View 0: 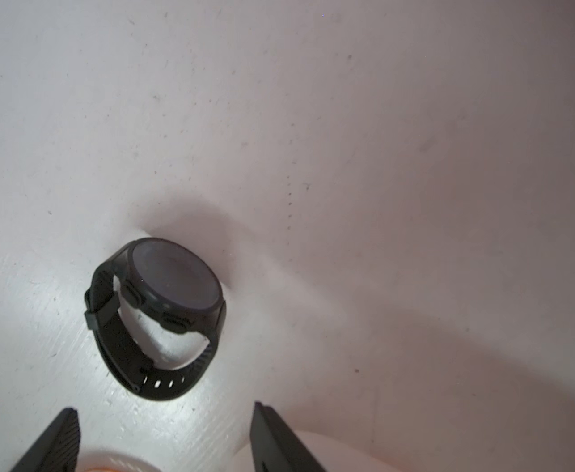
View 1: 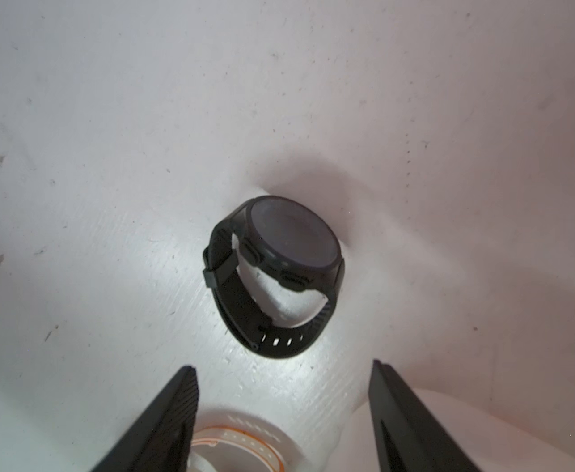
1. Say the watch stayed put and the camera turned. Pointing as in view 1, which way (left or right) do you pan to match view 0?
Right.
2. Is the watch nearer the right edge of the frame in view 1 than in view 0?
Yes.
